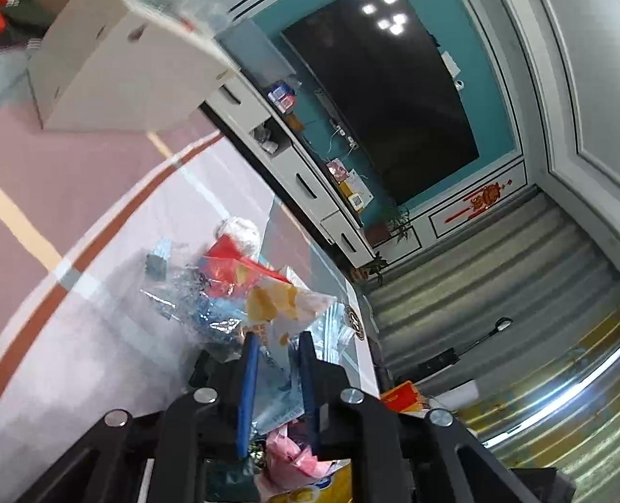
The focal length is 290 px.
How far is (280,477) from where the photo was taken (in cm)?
16.8

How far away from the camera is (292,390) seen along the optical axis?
110mm

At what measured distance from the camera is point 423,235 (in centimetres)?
275.8

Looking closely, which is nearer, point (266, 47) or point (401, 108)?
point (266, 47)

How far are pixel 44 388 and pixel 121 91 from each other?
0.728ft

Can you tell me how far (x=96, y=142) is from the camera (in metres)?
0.199

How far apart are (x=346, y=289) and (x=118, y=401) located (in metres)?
0.609

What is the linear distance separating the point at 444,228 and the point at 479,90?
1416 mm

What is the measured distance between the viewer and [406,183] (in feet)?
7.745

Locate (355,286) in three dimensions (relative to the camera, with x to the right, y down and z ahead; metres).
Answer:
(0.441, 0.338, 2.794)

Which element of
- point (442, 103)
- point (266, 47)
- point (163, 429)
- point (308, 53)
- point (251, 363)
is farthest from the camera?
point (442, 103)

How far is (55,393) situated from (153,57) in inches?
9.35

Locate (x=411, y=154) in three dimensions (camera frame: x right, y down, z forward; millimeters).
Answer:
(842, -793, 2191)

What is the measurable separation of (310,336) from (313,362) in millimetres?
18

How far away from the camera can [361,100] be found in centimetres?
189.9

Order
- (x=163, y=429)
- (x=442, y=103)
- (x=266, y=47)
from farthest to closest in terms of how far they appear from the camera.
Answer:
1. (x=442, y=103)
2. (x=266, y=47)
3. (x=163, y=429)

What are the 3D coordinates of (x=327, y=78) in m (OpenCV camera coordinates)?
(0.153, -1.211, 1.782)

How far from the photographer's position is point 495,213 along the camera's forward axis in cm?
262.9

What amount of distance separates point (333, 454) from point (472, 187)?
9.699 feet

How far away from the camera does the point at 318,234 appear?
90.57 inches

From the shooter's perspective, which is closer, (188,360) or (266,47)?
(188,360)

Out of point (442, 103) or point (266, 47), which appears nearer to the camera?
point (266, 47)

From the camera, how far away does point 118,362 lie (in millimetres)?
136
